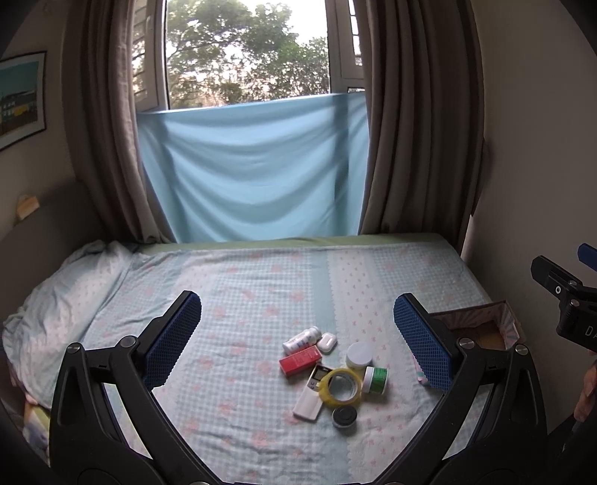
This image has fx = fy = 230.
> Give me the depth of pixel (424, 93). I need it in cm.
About 70.8 cm from the camera.
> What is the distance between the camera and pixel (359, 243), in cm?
Close to 96.6 cm.
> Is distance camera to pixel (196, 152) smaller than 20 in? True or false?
false
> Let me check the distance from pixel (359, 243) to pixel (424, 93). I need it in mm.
Roughly 706 mm in a straight line.
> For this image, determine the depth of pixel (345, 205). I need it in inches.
Roughly 47.2 in from the viewpoint.
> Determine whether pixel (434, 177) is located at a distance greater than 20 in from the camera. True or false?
true
